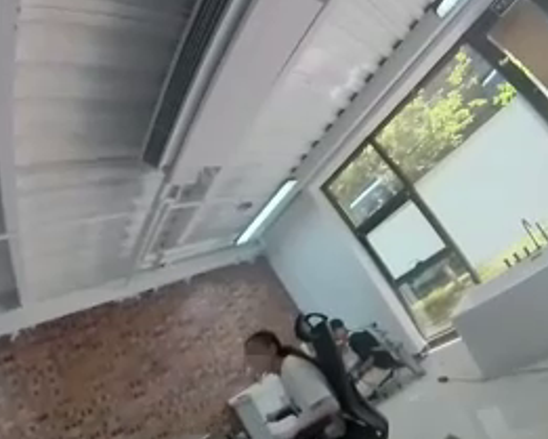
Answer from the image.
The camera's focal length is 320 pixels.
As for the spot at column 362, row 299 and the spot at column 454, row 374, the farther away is the spot at column 362, row 299.
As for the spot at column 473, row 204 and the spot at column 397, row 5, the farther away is the spot at column 473, row 204.
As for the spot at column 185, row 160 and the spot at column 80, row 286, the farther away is the spot at column 80, row 286.
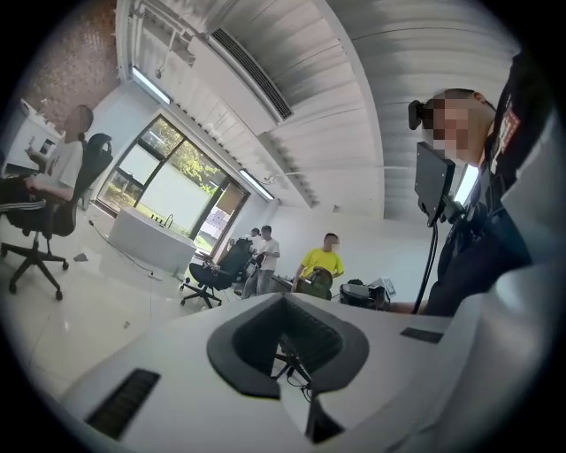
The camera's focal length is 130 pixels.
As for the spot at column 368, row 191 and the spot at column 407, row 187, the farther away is the spot at column 368, row 191.
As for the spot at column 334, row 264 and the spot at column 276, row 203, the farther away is the spot at column 276, row 203.
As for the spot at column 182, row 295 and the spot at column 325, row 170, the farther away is the spot at column 325, row 170.
